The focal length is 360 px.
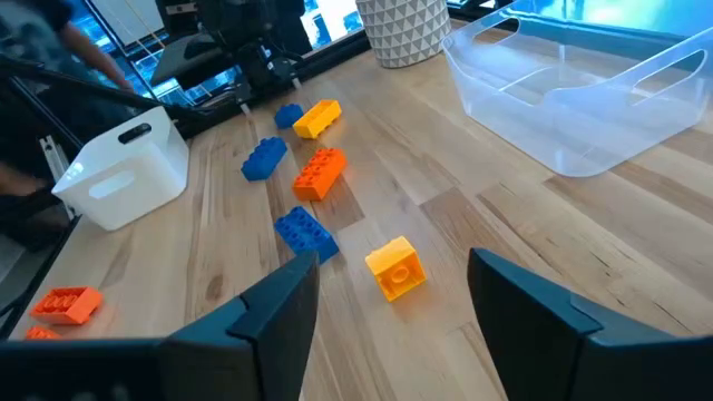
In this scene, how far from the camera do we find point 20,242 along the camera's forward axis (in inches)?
24.44

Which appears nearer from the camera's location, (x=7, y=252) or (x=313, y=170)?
(x=313, y=170)

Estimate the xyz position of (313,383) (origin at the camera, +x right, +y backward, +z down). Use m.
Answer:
(-0.031, -0.230, 0.117)

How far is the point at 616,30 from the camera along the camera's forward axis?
38.7 centimetres

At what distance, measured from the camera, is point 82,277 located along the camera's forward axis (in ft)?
1.427

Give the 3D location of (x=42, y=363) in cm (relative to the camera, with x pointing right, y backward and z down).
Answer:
(-3.2, -3.6, 1.6)

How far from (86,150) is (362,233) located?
515mm

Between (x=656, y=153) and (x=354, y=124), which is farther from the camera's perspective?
(x=354, y=124)

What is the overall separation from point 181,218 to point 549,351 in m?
0.478

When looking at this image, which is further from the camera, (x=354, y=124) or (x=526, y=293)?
(x=354, y=124)

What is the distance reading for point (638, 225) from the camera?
9.23 inches

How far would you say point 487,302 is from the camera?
92mm

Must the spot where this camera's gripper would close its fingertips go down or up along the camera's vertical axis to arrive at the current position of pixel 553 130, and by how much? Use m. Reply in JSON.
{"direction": "up", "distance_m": 0.070}

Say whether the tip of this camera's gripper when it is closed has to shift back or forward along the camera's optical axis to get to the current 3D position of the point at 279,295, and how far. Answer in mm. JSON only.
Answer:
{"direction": "back", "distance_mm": 34}

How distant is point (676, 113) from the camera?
0.266 metres

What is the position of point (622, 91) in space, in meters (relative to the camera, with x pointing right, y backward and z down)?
(0.166, -0.229, -0.069)

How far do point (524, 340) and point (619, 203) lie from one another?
0.759 ft

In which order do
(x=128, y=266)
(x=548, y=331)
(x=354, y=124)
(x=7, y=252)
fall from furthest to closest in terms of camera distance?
(x=7, y=252) > (x=354, y=124) > (x=128, y=266) > (x=548, y=331)

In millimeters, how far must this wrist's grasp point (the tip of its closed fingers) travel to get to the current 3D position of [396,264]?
135

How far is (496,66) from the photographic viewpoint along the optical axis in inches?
18.91

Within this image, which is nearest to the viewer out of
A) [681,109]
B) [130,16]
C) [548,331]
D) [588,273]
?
[548,331]

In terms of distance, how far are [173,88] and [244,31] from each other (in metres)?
0.537

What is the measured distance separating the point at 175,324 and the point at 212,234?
4.59 inches

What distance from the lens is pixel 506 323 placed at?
0.082 m

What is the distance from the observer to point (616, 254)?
225mm

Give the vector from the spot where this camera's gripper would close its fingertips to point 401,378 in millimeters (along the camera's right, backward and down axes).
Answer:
(13, -104, 87)

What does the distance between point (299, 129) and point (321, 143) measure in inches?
1.66
